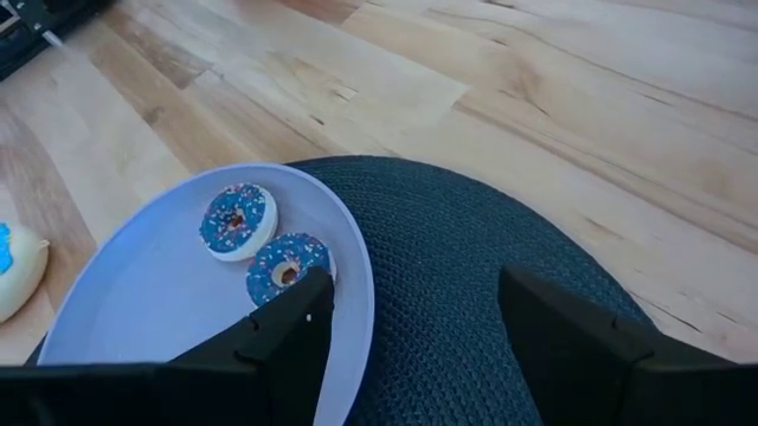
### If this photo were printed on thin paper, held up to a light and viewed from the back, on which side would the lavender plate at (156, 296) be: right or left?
right

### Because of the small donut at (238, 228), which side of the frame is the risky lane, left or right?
left

